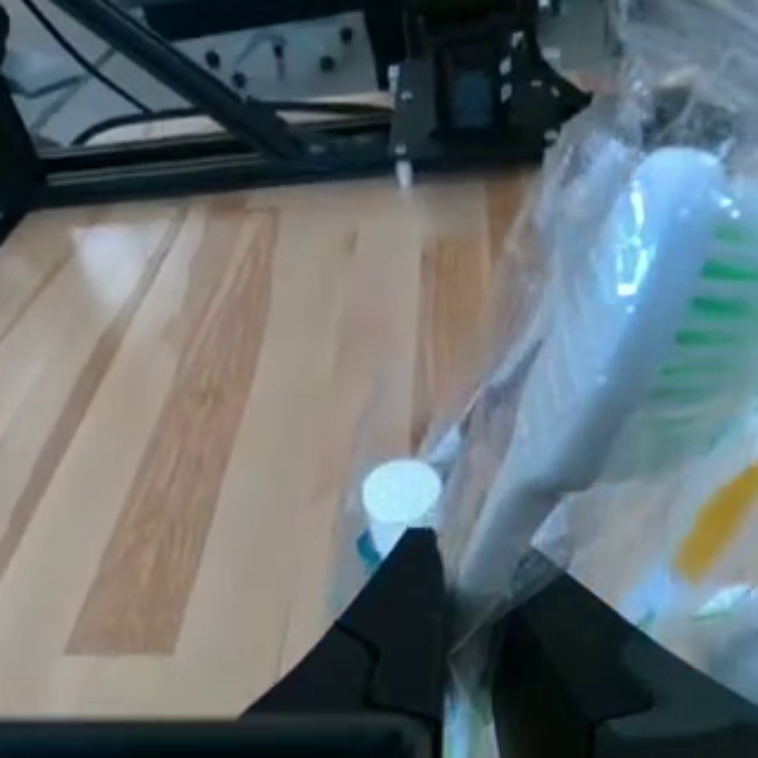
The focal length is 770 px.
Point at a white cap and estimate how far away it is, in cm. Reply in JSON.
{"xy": [402, 485], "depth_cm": 21.3}
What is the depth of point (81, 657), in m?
0.296
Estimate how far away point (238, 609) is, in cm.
30.4
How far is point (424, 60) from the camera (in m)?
0.658
